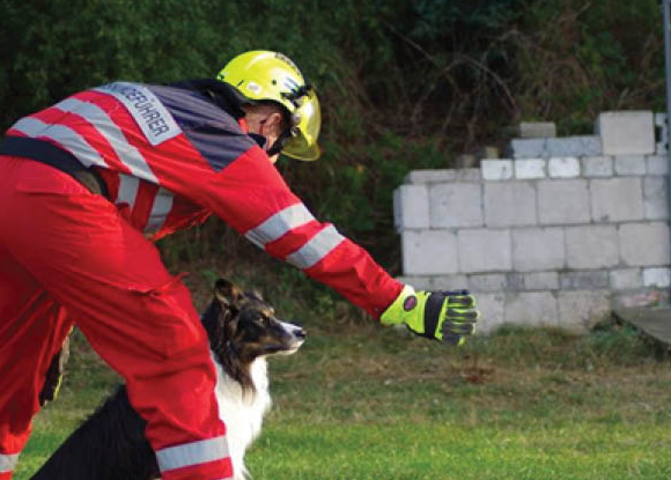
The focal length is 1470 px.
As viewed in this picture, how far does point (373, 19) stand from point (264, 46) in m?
2.52

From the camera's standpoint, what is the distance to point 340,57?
17188mm

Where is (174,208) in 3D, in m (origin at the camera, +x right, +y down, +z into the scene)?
(-0.56, -0.11, 5.15)

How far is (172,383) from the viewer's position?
4.93 metres

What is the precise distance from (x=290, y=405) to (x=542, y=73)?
604 centimetres

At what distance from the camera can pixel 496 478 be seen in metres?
8.14

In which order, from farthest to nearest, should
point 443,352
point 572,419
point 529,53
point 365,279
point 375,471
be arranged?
point 529,53
point 443,352
point 572,419
point 375,471
point 365,279

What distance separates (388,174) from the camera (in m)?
16.3

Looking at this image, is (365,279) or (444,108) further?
(444,108)

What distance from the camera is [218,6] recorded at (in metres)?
15.0

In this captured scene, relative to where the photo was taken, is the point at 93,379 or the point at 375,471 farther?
the point at 93,379

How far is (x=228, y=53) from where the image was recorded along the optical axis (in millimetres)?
14746

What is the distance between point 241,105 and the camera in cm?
537

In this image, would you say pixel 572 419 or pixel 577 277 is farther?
pixel 577 277

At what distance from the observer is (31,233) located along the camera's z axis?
493 cm

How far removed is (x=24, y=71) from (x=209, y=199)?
9.29 m

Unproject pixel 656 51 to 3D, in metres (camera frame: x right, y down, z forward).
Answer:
(3.72, -2.19, 17.01)

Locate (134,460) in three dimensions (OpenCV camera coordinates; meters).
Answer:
(-0.76, 0.83, 5.56)

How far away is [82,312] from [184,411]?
18.8 inches

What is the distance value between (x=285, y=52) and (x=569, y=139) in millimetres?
3152

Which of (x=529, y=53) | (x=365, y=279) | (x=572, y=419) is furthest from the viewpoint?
(x=529, y=53)

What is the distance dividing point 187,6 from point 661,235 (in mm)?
5278

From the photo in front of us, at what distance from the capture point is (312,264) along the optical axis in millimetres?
4892
